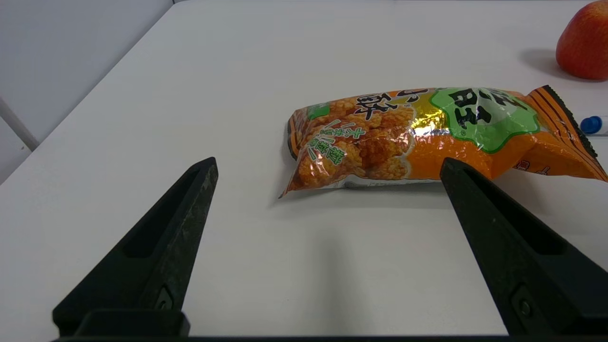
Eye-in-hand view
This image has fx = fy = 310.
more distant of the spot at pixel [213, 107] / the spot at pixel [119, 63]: The spot at pixel [119, 63]
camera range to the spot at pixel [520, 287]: 3 inches
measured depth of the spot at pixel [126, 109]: 13 inches
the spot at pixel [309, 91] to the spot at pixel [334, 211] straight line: 7 inches
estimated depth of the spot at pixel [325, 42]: 17 inches
